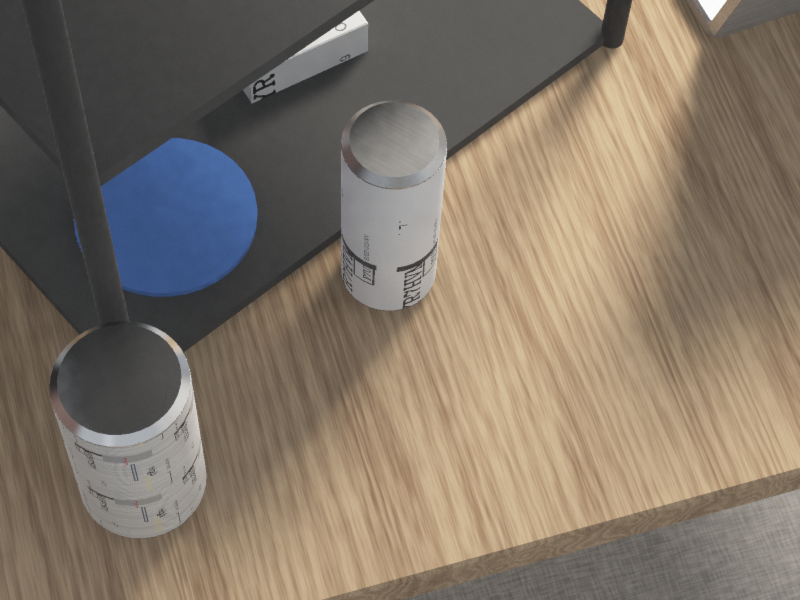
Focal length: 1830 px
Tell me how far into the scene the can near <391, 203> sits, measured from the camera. 916 mm
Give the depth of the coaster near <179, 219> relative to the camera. 1029 mm
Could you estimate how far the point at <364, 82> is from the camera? 1083 mm
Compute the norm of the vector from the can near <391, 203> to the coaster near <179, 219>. 164 mm
